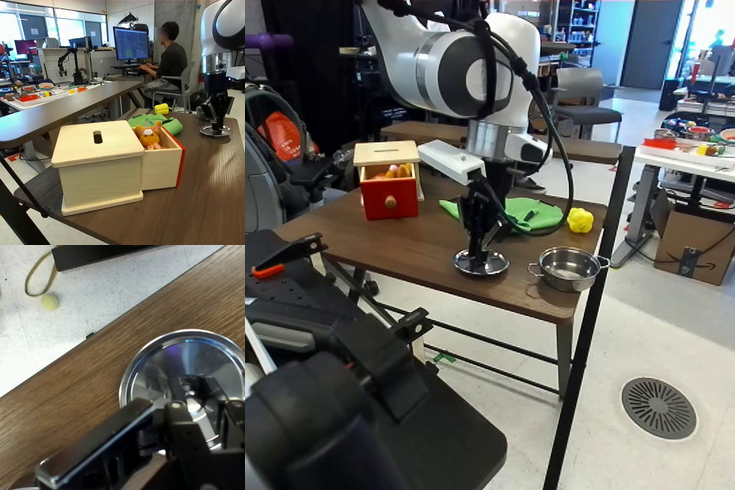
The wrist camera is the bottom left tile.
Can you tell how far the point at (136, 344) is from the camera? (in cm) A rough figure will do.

Around 18 centimetres

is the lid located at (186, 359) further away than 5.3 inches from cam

Yes

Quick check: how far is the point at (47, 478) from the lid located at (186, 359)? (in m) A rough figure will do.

Around 0.12 metres

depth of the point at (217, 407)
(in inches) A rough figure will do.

Around 5 inches

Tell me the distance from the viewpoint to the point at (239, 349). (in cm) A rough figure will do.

Around 16 centimetres

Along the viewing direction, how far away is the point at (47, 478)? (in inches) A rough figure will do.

Around 3 inches

